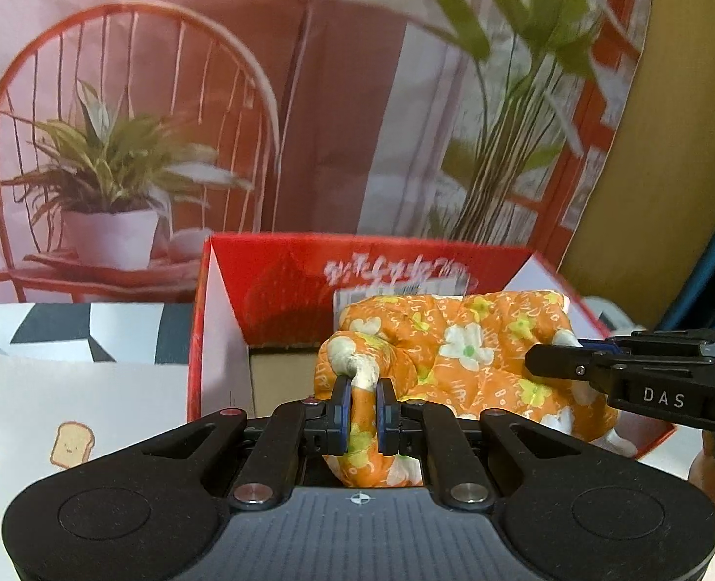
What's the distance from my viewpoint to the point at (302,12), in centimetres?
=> ~29.2cm
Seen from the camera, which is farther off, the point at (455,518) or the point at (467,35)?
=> the point at (467,35)
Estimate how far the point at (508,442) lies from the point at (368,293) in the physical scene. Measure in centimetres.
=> ~24.0cm
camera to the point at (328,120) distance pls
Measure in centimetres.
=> ~38.1cm
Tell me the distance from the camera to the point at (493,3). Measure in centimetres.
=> ~31.0cm
